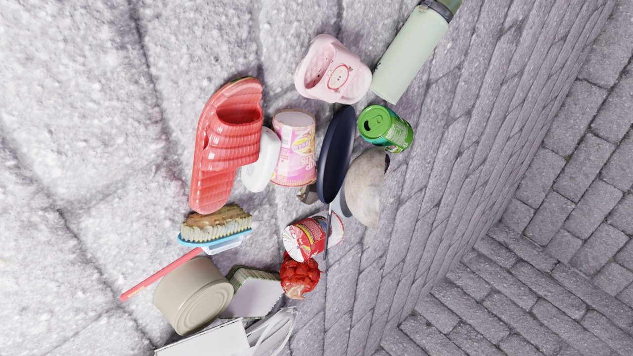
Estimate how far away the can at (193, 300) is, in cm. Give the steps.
Edge pixels: (165, 318), (221, 273)
True span across the view: about 13.2 cm
Apparent span = sqrt((221 - 165)^2 + (318 - 273)^2) = 72 px
Focal length: about 450 px
Depth = focal length * true span / apparent span = 450 * 13.2 / 72 = 82.5 cm
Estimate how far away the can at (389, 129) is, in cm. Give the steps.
Edge pixels: (359, 115), (412, 142)
True span across the view: about 13.0 cm
Apparent span = sqrt((412 - 359)^2 + (142 - 115)^2) = 59 px
Depth = focal length * true span / apparent span = 450 * 13.0 / 59 = 99.2 cm
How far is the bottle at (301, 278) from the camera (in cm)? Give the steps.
Edge pixels: (311, 258), (299, 300)
True span across the view: about 10.1 cm
Apparent span = sqrt((311 - 299)^2 + (300 - 258)^2) = 44 px
Depth = focal length * true span / apparent span = 450 * 10.1 / 44 = 103.3 cm
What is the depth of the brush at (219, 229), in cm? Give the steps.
Edge pixels: (177, 239), (252, 221)
True span across the view: about 13.2 cm
Apparent span = sqrt((252 - 177)^2 + (239 - 221)^2) = 77 px
Depth = focal length * true span / apparent span = 450 * 13.2 / 77 = 77.1 cm
